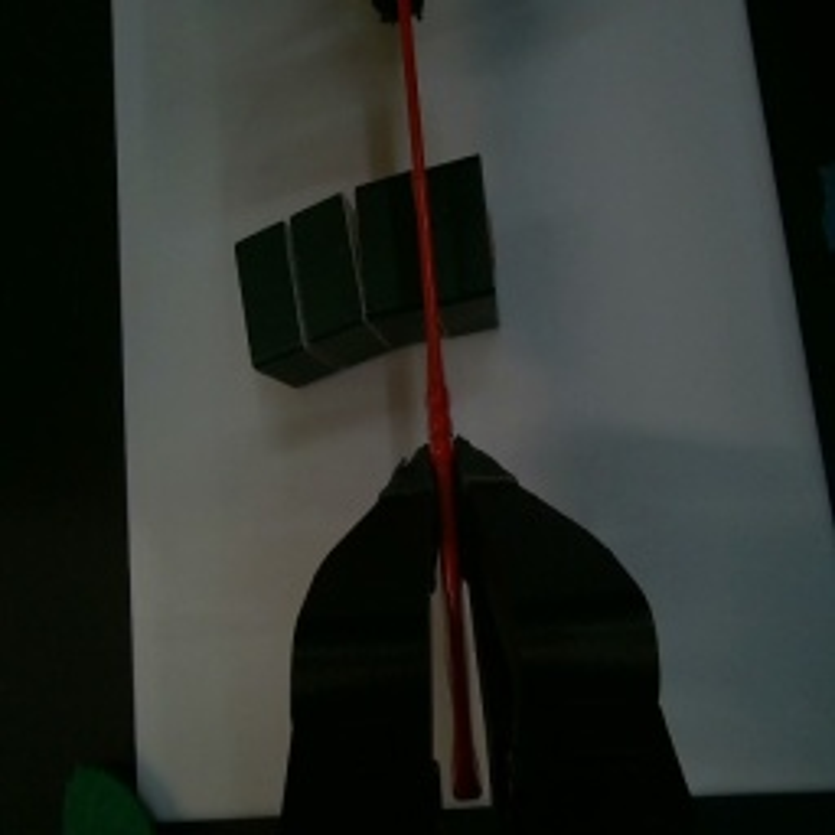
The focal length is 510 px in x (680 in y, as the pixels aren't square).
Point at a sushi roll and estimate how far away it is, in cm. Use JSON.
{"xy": [340, 288], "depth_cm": 17.3}
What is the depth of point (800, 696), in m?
0.17
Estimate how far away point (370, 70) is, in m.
0.22
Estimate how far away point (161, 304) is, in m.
0.23
